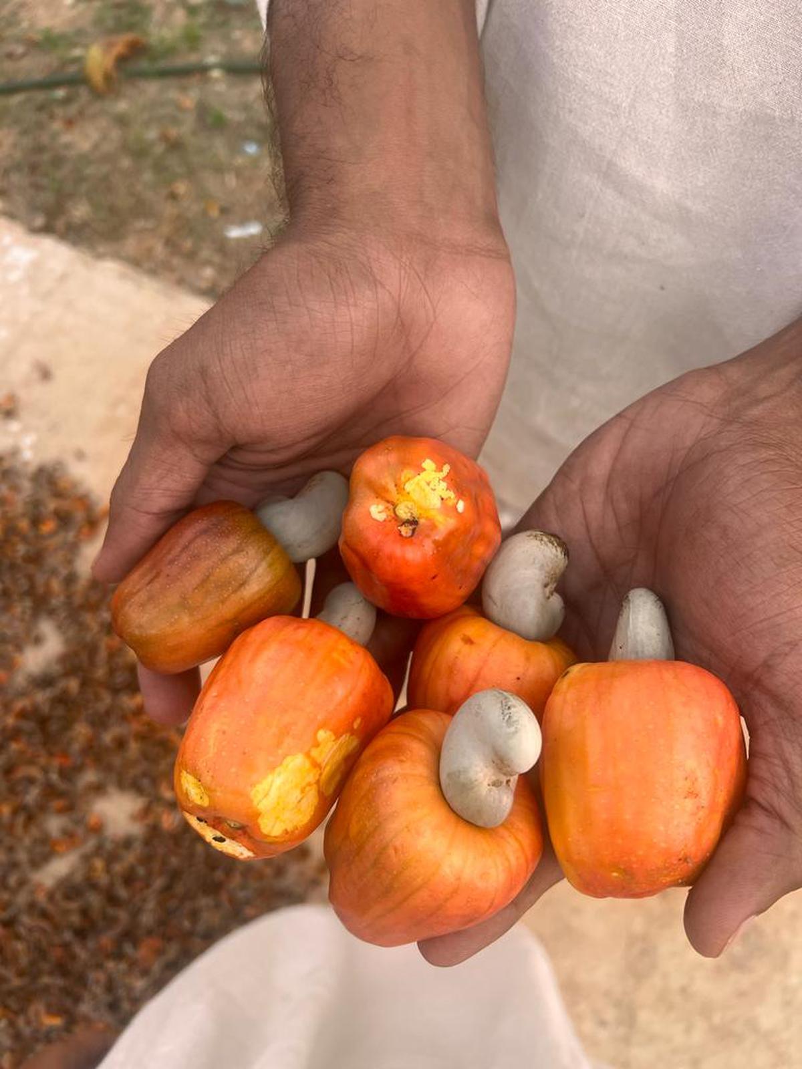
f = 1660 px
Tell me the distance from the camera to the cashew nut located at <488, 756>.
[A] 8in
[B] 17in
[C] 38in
[B] 17in
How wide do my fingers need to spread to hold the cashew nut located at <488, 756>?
1in.
